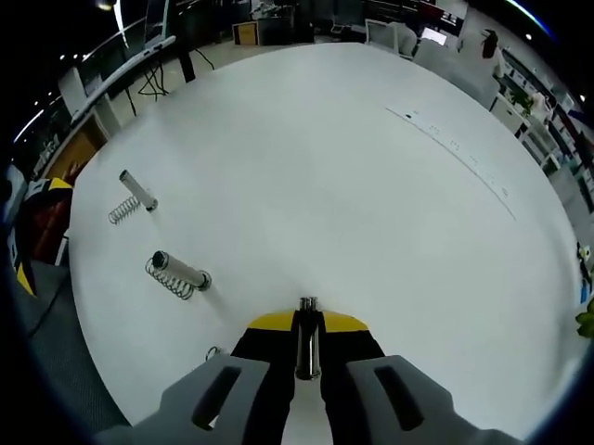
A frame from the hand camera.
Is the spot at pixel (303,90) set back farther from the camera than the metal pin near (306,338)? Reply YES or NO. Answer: YES.
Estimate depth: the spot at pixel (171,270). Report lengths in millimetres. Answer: 96 mm.
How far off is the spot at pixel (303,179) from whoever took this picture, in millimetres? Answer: 189 mm.
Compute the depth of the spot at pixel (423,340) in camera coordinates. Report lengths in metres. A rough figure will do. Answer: 0.12 m.
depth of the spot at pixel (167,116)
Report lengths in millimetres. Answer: 264 mm.
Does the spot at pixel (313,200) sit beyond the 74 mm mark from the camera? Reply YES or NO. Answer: YES.
